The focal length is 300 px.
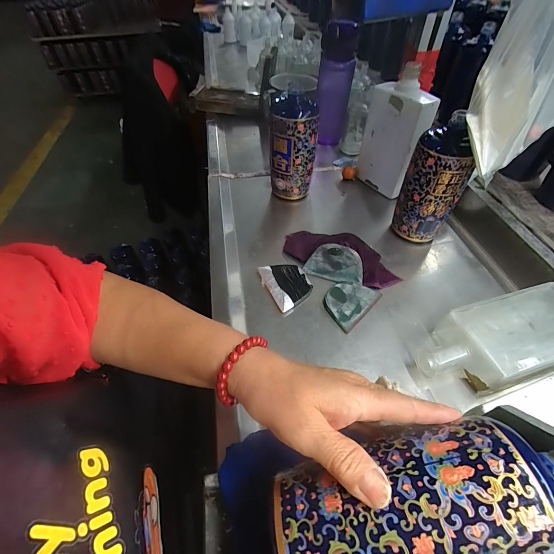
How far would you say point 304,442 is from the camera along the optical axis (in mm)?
179

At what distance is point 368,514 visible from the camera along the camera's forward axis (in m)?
0.170

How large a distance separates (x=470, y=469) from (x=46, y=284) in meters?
0.315

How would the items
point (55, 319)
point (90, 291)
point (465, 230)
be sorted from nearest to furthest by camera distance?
point (55, 319) < point (90, 291) < point (465, 230)

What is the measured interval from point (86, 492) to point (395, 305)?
382 mm

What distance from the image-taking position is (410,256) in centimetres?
49.1

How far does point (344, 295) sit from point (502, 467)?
0.264 m

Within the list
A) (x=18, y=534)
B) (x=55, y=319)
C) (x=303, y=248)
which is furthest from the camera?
(x=303, y=248)

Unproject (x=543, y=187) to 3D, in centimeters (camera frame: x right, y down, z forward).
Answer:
(47.1, -15.8, 53.3)

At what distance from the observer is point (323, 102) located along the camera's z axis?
70.4 cm

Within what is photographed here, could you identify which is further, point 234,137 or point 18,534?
point 234,137

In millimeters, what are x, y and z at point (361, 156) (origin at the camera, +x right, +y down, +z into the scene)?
(168, -240, 603)

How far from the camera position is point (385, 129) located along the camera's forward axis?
532mm

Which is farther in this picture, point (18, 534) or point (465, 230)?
point (465, 230)

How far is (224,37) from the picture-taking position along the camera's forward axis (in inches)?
54.88

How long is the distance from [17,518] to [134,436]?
0.376ft

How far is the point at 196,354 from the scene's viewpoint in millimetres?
231

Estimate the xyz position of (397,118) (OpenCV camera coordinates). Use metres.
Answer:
(0.200, -0.264, 0.502)

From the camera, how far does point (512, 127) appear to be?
0.341 meters

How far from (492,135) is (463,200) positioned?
0.746 ft

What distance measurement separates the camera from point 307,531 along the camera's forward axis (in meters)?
0.174

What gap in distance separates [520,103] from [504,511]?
384 mm
